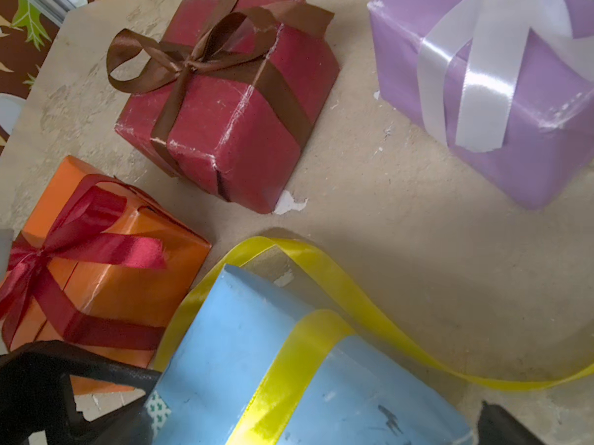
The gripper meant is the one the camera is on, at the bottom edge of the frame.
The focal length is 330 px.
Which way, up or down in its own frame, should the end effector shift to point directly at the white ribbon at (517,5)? up
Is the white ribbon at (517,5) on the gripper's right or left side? right
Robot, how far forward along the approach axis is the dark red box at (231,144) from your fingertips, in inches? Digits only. 6.2
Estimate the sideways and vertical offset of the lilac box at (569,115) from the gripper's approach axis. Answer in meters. right by 0.102 and up by 0.069
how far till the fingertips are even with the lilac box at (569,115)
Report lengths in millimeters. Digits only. 78
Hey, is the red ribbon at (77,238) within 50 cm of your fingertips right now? Yes
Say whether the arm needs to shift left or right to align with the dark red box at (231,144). left
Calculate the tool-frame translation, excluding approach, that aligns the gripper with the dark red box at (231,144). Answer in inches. left by 2.2 and up by 1.6
